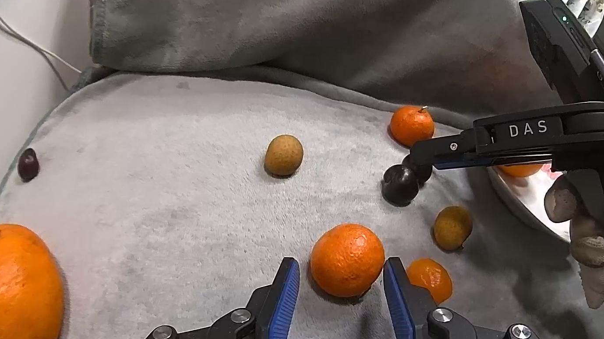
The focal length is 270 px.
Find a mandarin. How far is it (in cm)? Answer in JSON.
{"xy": [347, 259], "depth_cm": 11.5}
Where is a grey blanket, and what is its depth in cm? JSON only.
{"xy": [172, 167], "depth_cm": 15.0}
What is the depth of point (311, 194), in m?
0.170
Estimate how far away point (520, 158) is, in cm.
12.4
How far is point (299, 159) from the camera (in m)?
0.172
